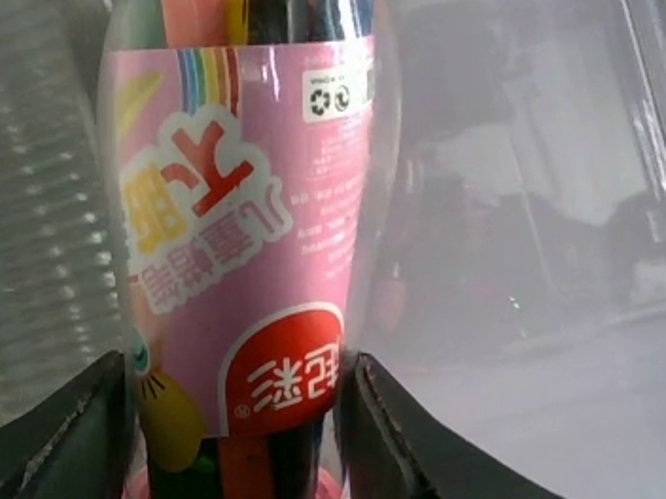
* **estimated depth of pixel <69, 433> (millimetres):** 99
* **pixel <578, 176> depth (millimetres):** 309
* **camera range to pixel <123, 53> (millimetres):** 109
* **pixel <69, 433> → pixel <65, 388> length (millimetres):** 19
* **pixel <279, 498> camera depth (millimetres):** 121
